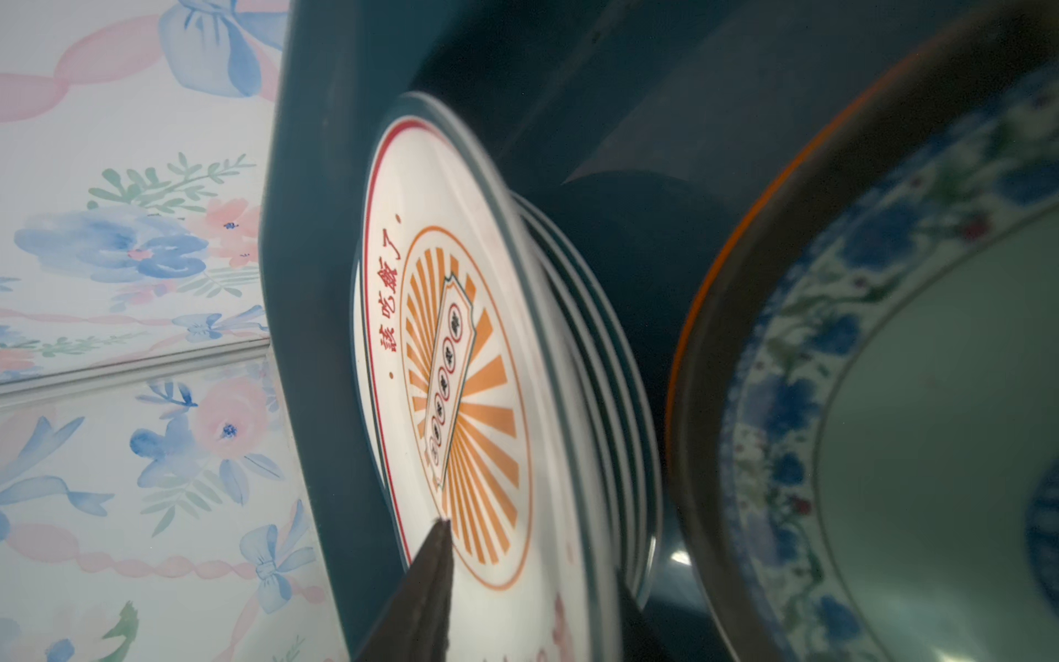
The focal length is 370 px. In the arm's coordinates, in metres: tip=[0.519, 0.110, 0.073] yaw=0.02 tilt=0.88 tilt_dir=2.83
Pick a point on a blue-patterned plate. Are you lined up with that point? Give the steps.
Blue-patterned plate: at (859, 401)
Going straight down, the gripper lands at: (530, 528)
Offset right in the picture: about 0.056 m
Offset up in the picture: about 0.044 m
Picture right, in the arm's axes = (cos(yaw), sin(yaw)) = (cos(0.02), sin(0.02)) = (1.000, 0.020)
Picture up, in the arm's axes = (-sin(yaw), cos(yaw)) = (-0.020, 1.000)
Move = offset right * picture right + offset up * picture up = 0.056 * (1.000, 0.020) + 0.044 * (-0.020, 1.000) = (0.055, 0.045) m
Target = tip + move = (0.519, 0.110) + (0.055, 0.045) = (0.574, 0.155) m
Length of the move = sqrt(0.055^2 + 0.045^2) = 0.071 m
Lined up (within 0.02 m)? 0.071 >= 0.02, so no
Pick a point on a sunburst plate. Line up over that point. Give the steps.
Sunburst plate: at (458, 354)
Going straight down, the gripper lands at: (530, 528)
Offset right in the picture: about -0.041 m
Offset up in the picture: about 0.036 m
Picture right, in the arm's axes = (cos(yaw), sin(yaw)) = (cos(0.02), sin(0.02)) = (1.000, 0.020)
Picture up, in the arm's axes = (-sin(yaw), cos(yaw)) = (-0.020, 1.000)
Move = offset right * picture right + offset up * picture up = -0.041 * (1.000, 0.020) + 0.036 * (-0.020, 1.000) = (-0.042, 0.035) m
Target = tip + move = (0.519, 0.110) + (-0.042, 0.035) = (0.477, 0.145) m
Length of the move = sqrt((-0.042)^2 + 0.035^2) = 0.055 m
Lined up before the move (within 0.02 m)? 0.055 >= 0.02, so no
